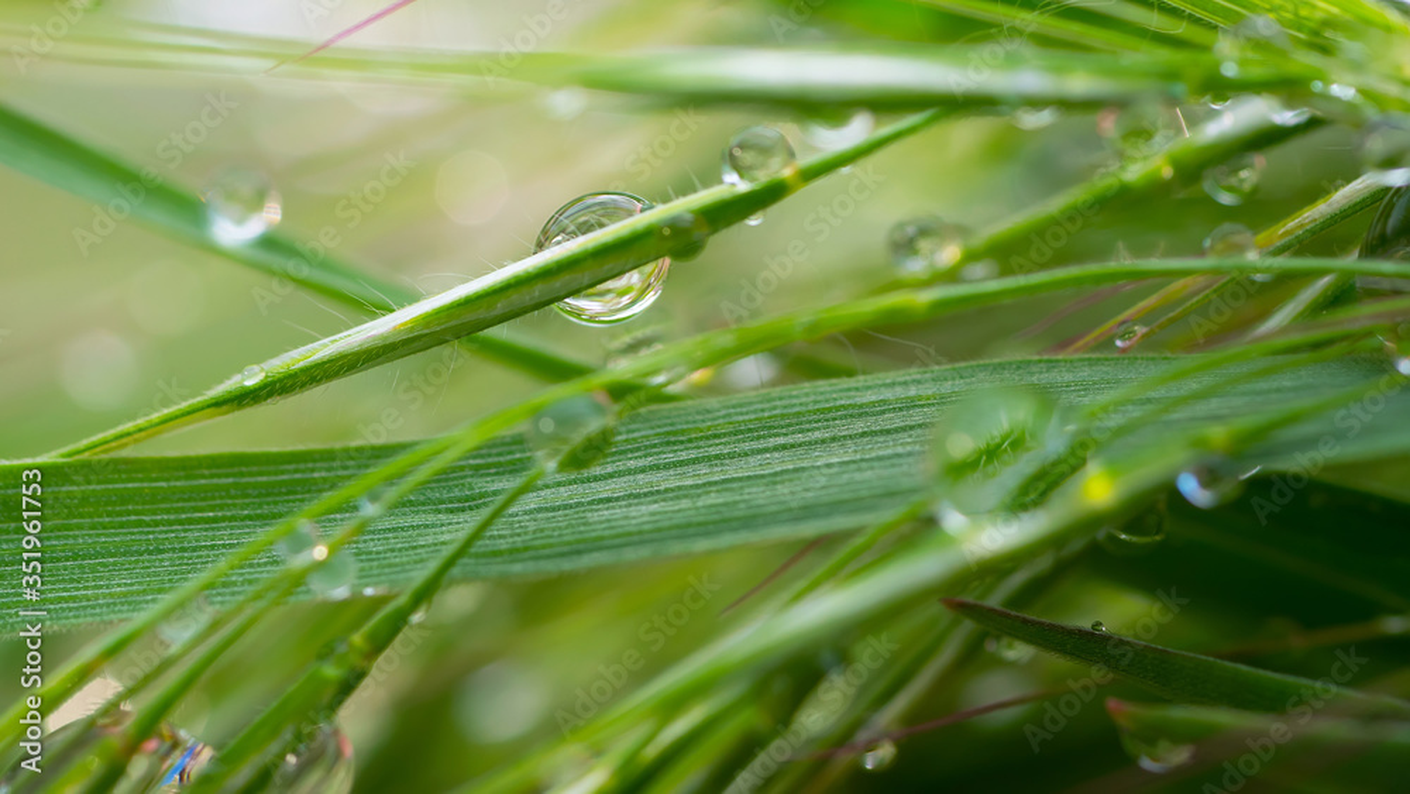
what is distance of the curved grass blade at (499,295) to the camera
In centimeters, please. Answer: Approximately 2.6 centimeters.
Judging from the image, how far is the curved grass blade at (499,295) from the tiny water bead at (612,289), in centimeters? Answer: Best guess: 0.8 centimeters.
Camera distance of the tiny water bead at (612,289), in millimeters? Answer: 33 millimeters from the camera.
